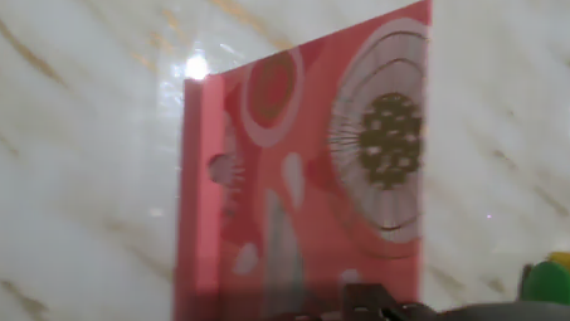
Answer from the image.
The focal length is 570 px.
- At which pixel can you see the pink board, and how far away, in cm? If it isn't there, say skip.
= (324, 178), 31 cm
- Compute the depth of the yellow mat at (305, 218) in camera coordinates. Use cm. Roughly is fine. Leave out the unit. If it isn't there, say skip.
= skip
